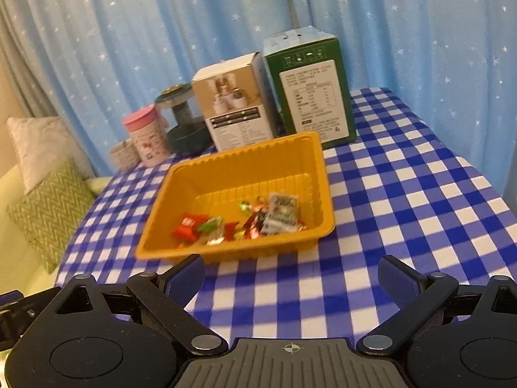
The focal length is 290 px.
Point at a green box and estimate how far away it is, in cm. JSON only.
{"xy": [304, 59], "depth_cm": 44.7}
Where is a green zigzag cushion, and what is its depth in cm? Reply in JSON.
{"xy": [48, 216], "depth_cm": 93.5}
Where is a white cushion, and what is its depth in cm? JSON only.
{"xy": [43, 142], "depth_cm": 100.4}
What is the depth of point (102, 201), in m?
0.62
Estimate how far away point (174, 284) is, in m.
0.10
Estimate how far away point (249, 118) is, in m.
0.59
